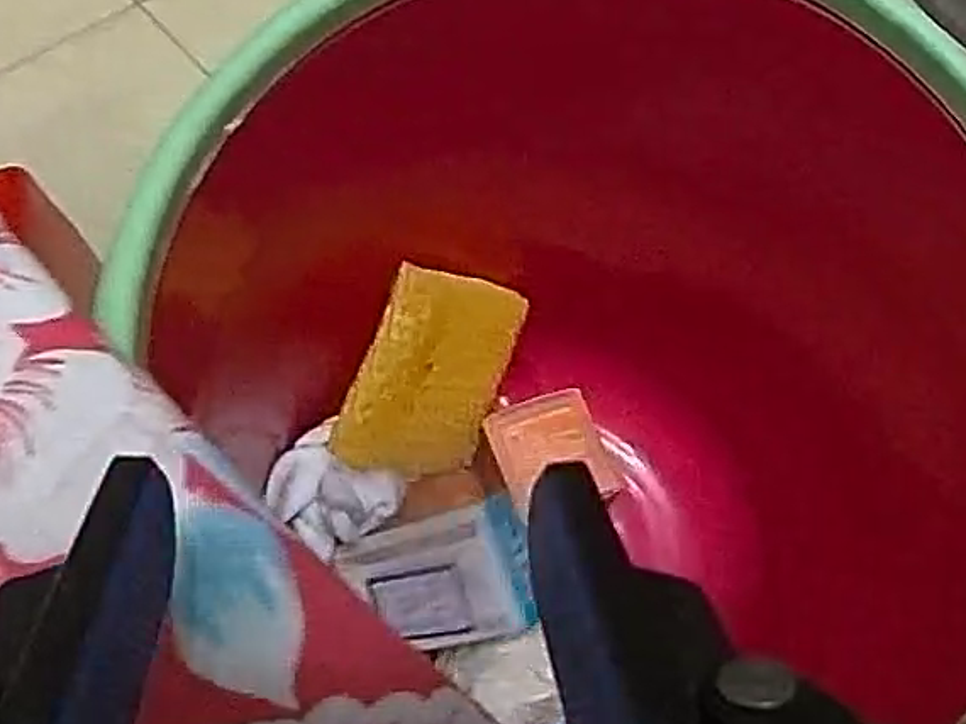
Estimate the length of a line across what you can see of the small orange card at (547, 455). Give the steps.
Real size: about 4.3 cm
Edges: (500, 474), (598, 435)
Apparent size = sqrt((598 - 500)^2 + (474 - 435)^2) = 105 px
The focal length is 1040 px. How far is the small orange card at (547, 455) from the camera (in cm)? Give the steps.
Depth = focal length * real size / apparent size = 1040 * 4.3 / 105 = 42.6 cm
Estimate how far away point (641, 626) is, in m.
0.088
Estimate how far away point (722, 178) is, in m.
0.327
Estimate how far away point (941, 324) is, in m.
0.273
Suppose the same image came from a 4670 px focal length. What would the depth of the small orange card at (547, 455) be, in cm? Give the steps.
Depth = focal length * real size / apparent size = 4670 * 4.3 / 105 = 191.2 cm
